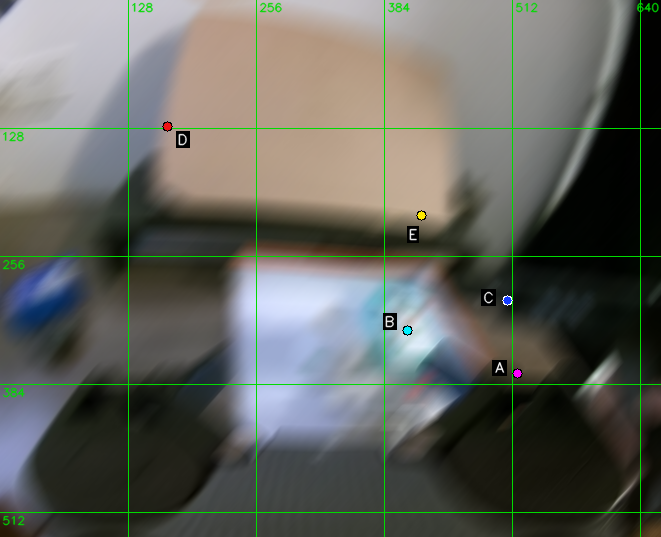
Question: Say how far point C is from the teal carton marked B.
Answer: 7.5 inches.

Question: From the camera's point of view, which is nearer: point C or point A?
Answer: Point C.

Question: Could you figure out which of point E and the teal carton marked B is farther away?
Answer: Point E.

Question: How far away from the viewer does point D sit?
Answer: 10.6 inches.

